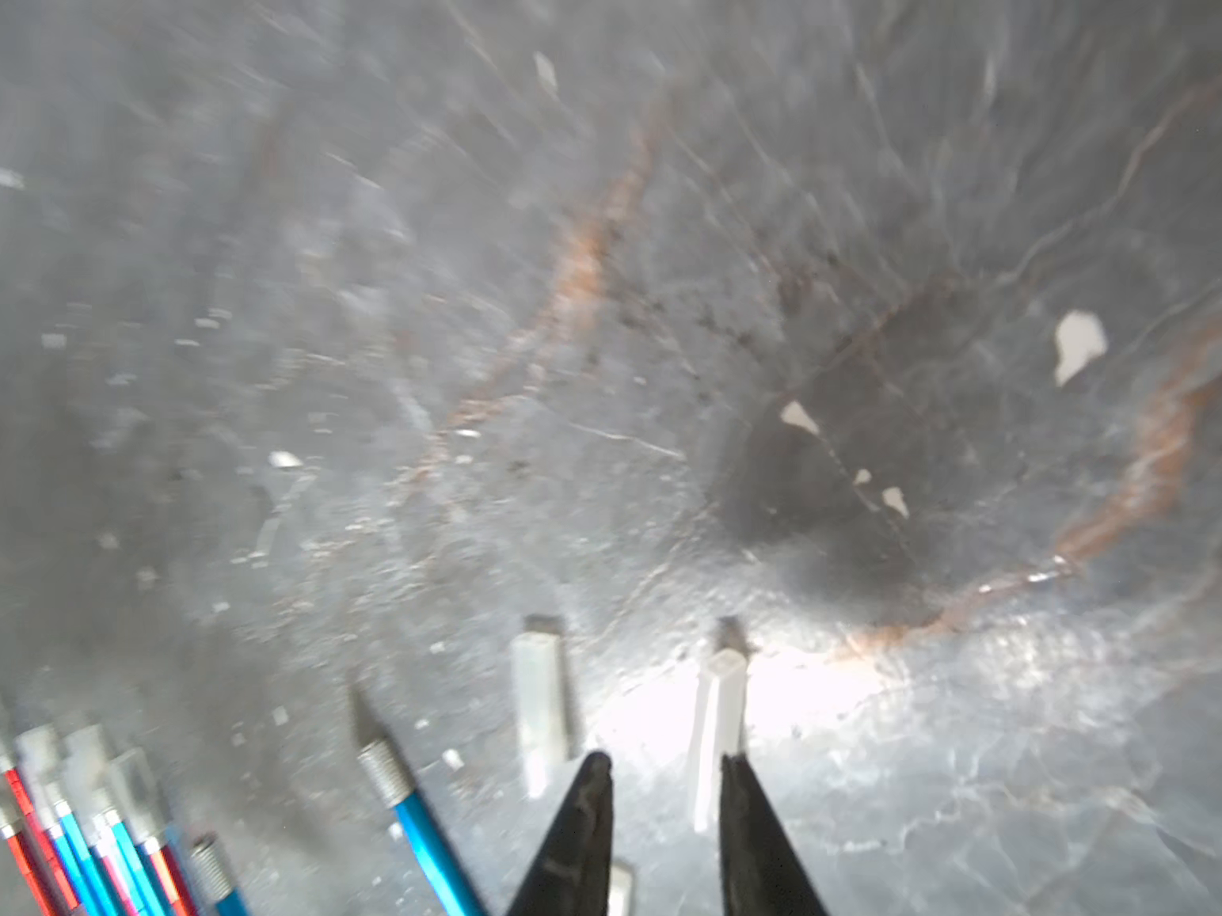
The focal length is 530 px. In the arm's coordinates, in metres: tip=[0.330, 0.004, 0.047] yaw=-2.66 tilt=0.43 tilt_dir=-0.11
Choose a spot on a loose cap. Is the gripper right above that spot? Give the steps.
Loose cap: at (717, 715)
Going straight down, the gripper lands at: (731, 662)
Offset right in the image ≈ -0.003 m
Offset up in the image ≈ -0.014 m
Image right, in the arm's axes = (cos(yaw), sin(yaw)) = (cos(-2.66), sin(-2.66)) = (-0.886, -0.463)
Image up, in the arm's axes = (-sin(yaw), cos(yaw)) = (0.463, -0.886)
Move = offset right · image right + offset up · image up = -0.003 · (-0.886, -0.463) + (-0.014) · (0.463, -0.886) = (-0.004, 0.014) m
Goal = tip + move = (0.330, 0.004) + (-0.004, 0.014) = (0.326, 0.018) m
Distance to move = √((-0.004)² + 0.014²) = 0.015 m
Lined up (within 0.02 m)? 0.015 < 0.02, so yes
